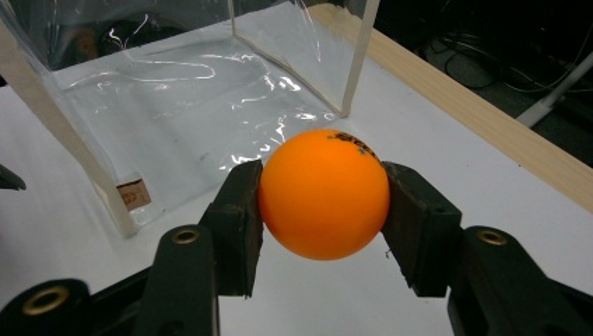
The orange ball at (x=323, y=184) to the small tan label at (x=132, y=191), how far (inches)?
Close to 7.5 inches.
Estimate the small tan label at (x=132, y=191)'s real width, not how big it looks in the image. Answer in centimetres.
Something like 1.7 centimetres.
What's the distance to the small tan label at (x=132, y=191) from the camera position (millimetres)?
Roughly 213 millimetres from the viewpoint.
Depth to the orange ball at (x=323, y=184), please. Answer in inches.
About 2.6 inches from the camera.
